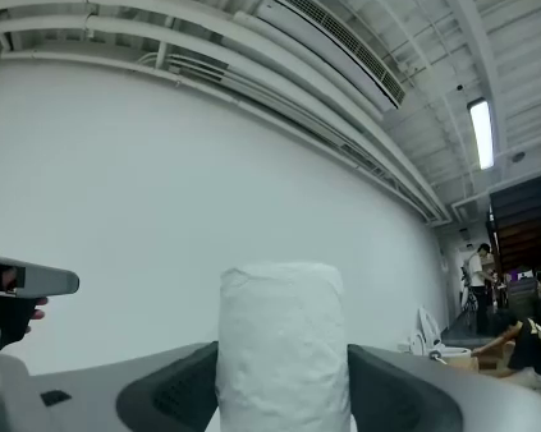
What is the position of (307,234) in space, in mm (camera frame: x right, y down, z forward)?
(257, 126, 1318)

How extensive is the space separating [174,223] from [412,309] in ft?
8.878

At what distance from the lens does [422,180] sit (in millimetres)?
2038

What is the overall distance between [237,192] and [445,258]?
538.8cm

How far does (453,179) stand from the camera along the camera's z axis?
2.365 meters

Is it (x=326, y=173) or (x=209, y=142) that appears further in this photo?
(x=326, y=173)

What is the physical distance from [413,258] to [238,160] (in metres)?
2.702

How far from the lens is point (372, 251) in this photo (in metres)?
1.724

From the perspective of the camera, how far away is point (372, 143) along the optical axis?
1.789 meters

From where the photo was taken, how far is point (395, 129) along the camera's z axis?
1.832 m

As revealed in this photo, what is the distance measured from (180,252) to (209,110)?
97.1 centimetres

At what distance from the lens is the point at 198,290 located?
2.720 ft

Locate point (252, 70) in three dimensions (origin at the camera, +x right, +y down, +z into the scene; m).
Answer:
(-0.128, -0.919, 1.111)

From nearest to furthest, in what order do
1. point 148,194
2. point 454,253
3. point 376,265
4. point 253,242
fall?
1. point 148,194
2. point 253,242
3. point 376,265
4. point 454,253

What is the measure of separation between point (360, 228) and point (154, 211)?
5.416ft

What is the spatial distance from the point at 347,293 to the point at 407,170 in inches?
69.26

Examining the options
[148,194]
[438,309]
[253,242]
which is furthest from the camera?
[438,309]

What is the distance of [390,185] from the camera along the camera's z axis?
87.18 inches

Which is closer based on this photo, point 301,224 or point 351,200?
point 301,224

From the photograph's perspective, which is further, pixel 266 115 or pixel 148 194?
pixel 266 115

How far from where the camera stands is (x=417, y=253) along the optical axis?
2481 mm

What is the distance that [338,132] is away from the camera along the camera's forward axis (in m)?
1.670

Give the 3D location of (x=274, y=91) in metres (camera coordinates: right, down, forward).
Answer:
(0.013, -0.929, 1.350)
